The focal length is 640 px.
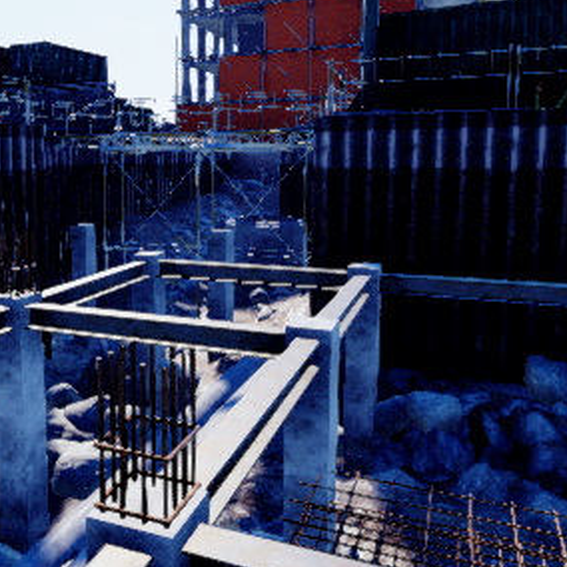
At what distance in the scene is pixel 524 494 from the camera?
42.1 feet

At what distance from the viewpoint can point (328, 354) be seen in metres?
8.68

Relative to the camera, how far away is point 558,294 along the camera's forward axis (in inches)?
509

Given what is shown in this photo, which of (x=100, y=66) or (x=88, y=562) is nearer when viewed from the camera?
(x=88, y=562)

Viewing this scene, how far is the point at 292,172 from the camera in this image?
92.5 feet

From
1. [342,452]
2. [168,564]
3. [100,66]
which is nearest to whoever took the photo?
[168,564]

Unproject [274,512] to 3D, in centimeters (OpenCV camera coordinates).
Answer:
(-30, 459, 1351)

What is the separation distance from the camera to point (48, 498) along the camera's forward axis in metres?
12.2

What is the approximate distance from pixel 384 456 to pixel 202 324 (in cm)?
651

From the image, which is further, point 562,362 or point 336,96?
point 336,96

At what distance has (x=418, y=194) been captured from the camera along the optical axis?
15.3 metres

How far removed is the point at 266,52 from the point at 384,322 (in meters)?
43.0

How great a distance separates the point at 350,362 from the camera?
45.5 ft

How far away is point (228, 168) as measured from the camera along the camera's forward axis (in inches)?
1772

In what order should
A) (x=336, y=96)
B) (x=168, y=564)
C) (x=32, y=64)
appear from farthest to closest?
(x=336, y=96) > (x=32, y=64) > (x=168, y=564)

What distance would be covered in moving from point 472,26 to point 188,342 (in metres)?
11.0

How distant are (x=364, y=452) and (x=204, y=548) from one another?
34.4 feet

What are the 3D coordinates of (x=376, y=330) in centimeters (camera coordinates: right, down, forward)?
(176, 90, 1362)

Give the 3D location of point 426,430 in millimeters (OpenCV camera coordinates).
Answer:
(2761, 2930, 14007)

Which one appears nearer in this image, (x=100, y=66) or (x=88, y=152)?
(x=88, y=152)

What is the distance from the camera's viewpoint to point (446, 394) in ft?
49.4

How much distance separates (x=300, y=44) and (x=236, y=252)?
1269 inches

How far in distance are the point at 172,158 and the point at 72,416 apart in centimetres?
2321
